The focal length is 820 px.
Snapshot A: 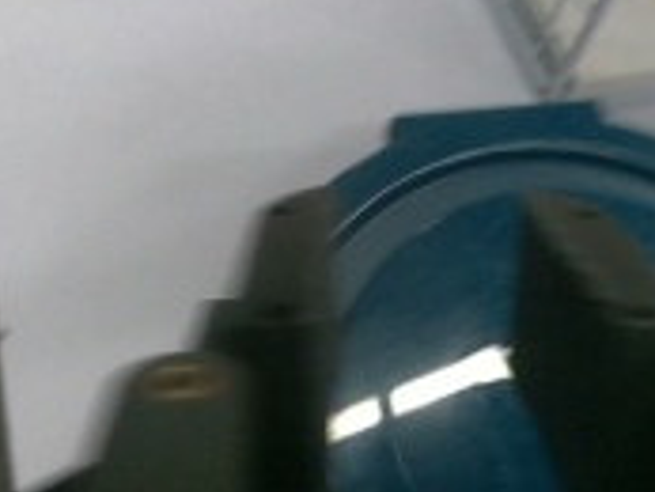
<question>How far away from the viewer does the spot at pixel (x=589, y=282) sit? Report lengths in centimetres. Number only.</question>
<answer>9.0</answer>
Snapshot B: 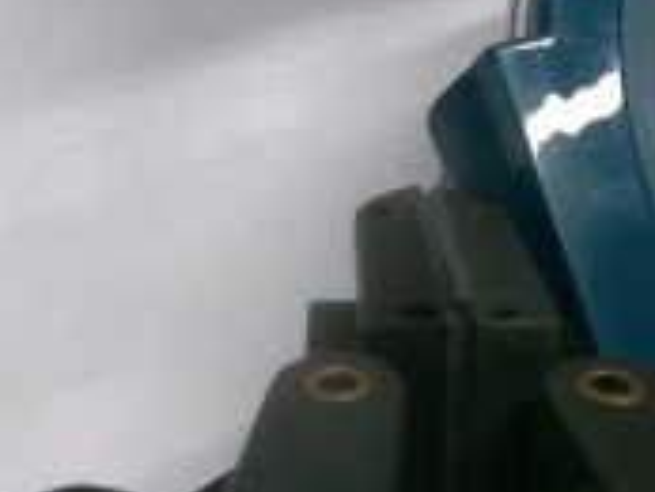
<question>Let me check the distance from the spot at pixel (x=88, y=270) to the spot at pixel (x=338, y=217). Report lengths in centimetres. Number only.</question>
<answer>4.6</answer>
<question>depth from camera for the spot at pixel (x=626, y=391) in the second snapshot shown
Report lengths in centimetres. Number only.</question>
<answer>7.7</answer>
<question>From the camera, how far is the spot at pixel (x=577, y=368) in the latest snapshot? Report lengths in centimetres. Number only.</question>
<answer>7.9</answer>
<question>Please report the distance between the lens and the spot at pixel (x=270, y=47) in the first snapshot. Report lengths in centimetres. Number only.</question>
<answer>26.5</answer>
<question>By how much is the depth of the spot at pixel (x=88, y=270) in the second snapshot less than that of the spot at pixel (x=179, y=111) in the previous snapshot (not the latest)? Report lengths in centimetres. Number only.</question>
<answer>10.4</answer>
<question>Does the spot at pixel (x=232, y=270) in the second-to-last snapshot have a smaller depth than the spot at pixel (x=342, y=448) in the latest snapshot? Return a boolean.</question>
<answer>False</answer>
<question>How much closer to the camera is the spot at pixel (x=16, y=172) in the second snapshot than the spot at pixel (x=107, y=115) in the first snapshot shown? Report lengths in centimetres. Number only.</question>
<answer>9.7</answer>
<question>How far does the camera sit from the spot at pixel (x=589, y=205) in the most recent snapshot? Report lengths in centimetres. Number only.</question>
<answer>9.9</answer>
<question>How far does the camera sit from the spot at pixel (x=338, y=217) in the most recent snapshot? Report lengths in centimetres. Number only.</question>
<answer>15.4</answer>
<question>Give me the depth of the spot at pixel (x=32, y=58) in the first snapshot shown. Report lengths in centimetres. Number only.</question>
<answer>25.4</answer>
